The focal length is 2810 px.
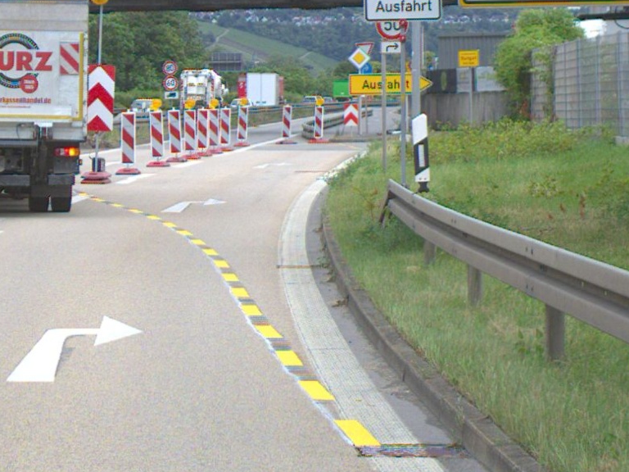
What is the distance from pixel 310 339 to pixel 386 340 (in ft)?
1.72

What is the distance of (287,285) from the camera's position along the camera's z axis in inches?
971

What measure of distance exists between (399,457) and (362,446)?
415 millimetres

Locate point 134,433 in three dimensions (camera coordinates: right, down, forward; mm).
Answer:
(-878, 957, 13732)

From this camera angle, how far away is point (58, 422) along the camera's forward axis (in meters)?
14.1

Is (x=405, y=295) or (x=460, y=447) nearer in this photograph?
(x=460, y=447)

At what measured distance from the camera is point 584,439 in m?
12.0

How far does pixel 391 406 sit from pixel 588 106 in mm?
55420

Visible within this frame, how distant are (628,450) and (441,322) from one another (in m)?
6.11

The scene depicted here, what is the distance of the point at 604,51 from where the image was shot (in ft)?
218

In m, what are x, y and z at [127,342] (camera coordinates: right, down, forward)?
(-1.25, 0.71, 18.82)

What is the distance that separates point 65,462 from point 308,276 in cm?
1339

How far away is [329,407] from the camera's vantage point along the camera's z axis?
1496 centimetres

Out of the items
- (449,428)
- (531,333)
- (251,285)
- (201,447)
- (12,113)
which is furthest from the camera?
(12,113)

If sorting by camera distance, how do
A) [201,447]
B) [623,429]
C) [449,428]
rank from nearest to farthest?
1. [623,429]
2. [201,447]
3. [449,428]

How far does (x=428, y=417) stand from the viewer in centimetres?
1454

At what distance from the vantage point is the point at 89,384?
1607 cm

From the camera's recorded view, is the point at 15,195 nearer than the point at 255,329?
No

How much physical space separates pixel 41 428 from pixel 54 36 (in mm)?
22905

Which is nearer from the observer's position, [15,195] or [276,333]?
[276,333]

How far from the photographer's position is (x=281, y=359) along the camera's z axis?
17.6m

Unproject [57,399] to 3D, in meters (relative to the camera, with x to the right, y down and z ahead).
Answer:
(-1.39, 0.88, 15.18)

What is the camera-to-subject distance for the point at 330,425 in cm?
1412
